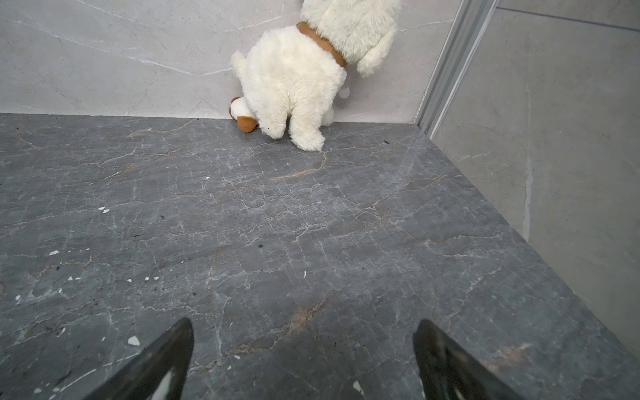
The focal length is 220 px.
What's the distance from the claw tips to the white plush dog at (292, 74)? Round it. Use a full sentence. The gap from the gripper tips to the white plush dog at (292, 74) is around 11 inches.
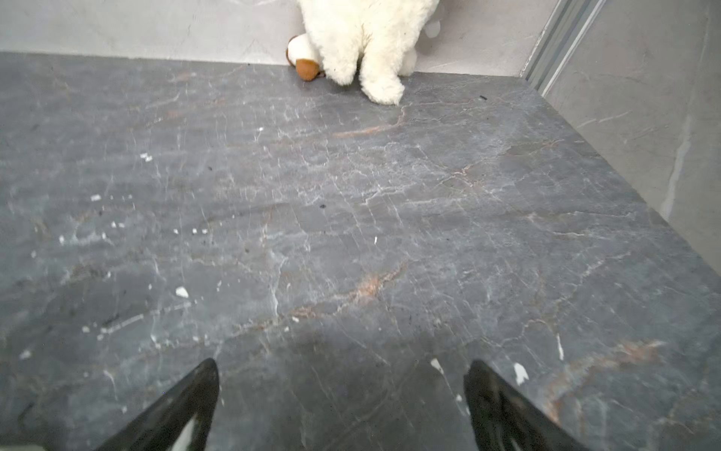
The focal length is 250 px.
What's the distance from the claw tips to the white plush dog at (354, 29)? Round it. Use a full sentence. The gap from the gripper tips to the white plush dog at (354, 29) is around 12 inches.
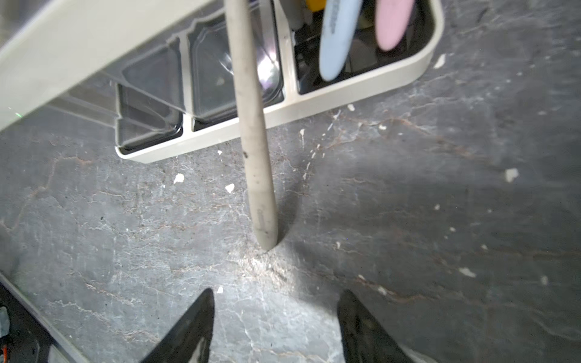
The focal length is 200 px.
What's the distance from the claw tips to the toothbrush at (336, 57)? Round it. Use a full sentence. The gap from the gripper tips to the toothbrush at (336, 57) is around 4 inches.
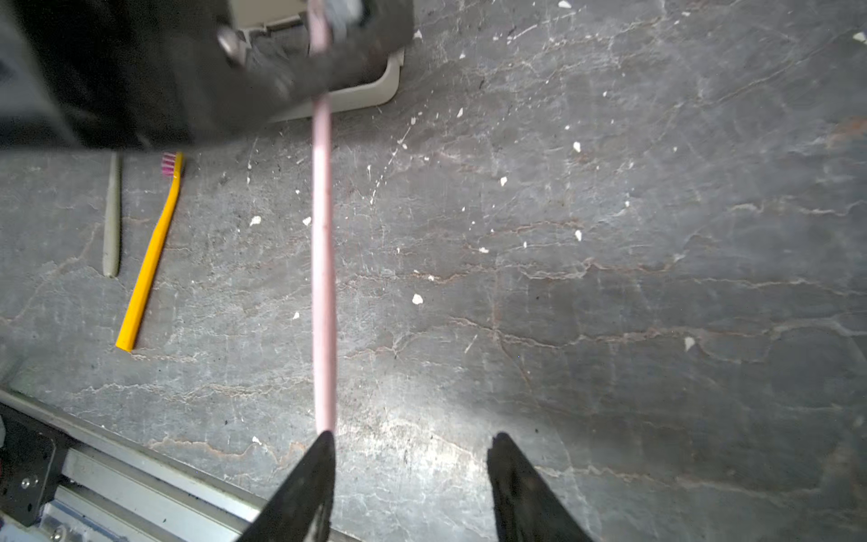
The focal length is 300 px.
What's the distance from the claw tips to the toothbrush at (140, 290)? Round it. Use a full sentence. The gap from the gripper tips to the toothbrush at (140, 290) is around 12 inches.
